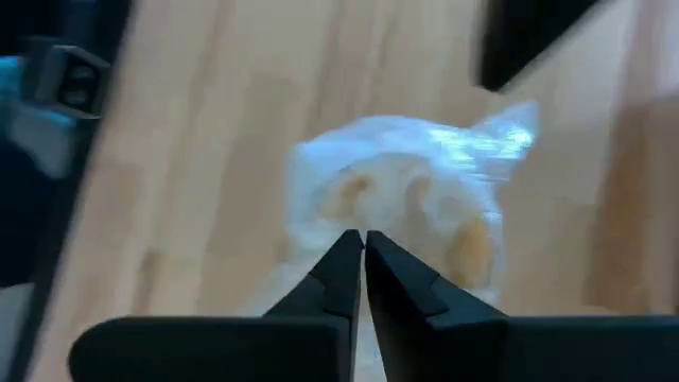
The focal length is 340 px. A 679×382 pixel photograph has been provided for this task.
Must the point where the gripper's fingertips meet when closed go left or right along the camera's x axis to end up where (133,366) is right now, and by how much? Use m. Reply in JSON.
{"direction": "left", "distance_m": 0.032}

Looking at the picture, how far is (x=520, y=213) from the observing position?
9.61 inches

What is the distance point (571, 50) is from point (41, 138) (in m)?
0.40

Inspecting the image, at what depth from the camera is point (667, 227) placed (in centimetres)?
23.9

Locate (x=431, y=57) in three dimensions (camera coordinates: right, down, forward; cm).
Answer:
(6.8, -9.9, 25.1)

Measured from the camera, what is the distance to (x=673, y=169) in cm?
24.0

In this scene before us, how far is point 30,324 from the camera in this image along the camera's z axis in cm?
25.5

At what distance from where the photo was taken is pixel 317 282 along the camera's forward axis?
0.231 ft

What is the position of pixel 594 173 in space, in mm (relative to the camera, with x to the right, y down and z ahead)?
(183, -13, 243)

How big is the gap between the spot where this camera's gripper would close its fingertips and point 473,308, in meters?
0.05

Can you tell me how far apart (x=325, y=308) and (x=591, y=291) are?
0.26 metres

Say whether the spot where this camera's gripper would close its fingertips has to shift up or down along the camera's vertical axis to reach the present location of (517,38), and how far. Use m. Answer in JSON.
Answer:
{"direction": "up", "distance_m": 0.070}

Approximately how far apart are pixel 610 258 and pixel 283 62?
0.898 ft

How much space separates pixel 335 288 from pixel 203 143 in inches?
8.68

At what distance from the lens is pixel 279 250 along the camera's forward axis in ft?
0.82

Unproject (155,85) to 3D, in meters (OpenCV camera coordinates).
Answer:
(-0.139, -0.081, 0.259)

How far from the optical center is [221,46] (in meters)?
0.26

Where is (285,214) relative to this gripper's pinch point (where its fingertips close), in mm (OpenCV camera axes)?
(-48, -2, 142)

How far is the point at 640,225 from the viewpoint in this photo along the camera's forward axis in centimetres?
24.0

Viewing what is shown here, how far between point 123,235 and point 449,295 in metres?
0.26

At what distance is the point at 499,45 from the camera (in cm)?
12.1

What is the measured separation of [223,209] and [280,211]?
0.04 metres
